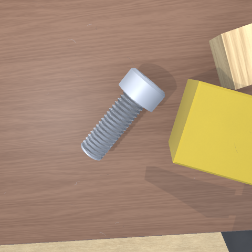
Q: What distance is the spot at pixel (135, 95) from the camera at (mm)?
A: Around 168 millimetres.
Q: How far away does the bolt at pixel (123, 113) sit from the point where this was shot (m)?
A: Around 0.179 metres.
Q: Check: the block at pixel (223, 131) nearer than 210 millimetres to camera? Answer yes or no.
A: Yes.
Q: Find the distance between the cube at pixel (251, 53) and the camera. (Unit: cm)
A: Around 15.1 centimetres.
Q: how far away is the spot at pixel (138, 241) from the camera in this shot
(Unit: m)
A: Around 1.023 metres.
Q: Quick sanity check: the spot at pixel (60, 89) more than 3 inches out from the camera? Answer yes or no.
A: Yes.
